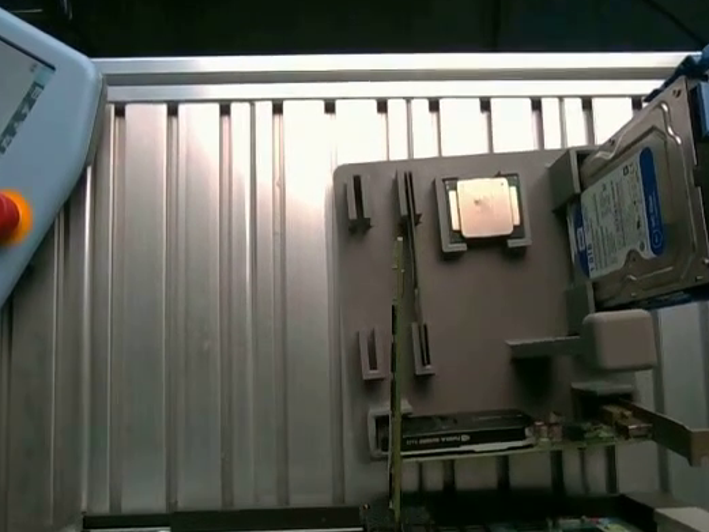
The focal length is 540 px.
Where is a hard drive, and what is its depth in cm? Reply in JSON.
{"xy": [659, 222], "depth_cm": 27.9}
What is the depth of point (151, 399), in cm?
38.3
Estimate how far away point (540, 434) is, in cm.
31.8
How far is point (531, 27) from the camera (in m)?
1.323
